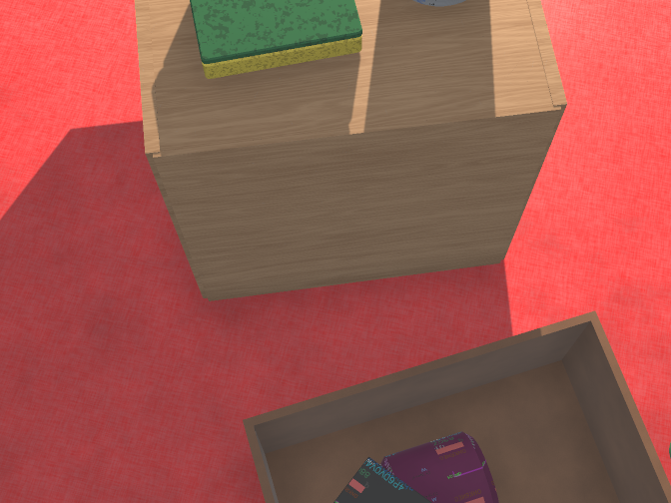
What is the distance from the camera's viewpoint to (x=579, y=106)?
39.69 inches

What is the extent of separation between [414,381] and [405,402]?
2.69 inches

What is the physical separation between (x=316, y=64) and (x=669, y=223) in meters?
0.450

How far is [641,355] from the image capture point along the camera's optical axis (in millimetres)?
905

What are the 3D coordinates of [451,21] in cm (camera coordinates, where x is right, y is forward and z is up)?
(8.4, 70.1, 16.6)

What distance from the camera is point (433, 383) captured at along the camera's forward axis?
826 millimetres

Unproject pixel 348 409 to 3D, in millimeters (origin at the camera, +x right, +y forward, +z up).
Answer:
(11, 816, -132)

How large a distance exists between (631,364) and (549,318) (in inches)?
3.40

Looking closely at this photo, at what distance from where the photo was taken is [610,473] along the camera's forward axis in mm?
854

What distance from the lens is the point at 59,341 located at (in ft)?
3.006

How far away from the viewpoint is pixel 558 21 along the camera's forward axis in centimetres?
104.8

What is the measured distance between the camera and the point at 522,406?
0.885 meters

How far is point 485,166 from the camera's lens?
74.0 centimetres

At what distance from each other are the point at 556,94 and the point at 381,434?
1.175 ft

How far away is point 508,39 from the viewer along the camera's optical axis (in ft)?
2.280

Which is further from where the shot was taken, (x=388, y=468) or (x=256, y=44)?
(x=388, y=468)

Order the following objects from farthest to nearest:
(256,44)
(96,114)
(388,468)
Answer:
(96,114)
(388,468)
(256,44)

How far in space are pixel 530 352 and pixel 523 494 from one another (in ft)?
0.425

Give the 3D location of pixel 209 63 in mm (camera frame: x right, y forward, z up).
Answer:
(-85, 664, 127)

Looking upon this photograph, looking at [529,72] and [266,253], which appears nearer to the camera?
[529,72]

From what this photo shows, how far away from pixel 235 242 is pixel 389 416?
21.8 centimetres

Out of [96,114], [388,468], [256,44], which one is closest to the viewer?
[256,44]

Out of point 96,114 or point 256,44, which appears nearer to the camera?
point 256,44
